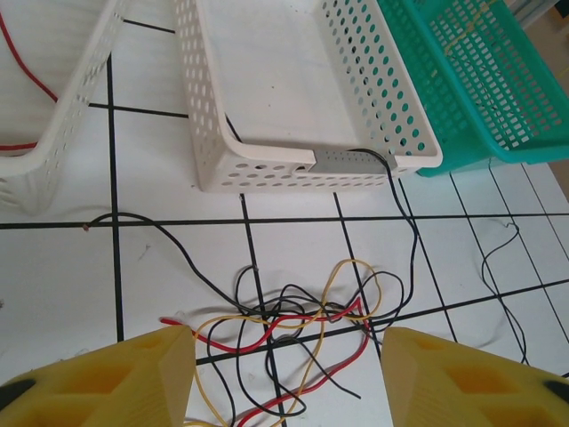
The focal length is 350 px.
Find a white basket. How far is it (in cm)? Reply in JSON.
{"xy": [293, 68], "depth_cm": 39.3}
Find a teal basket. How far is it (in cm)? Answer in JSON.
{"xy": [494, 102], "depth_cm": 52.2}
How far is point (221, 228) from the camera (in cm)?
27.9
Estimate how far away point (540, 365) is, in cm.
38.8
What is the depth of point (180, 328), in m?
0.087
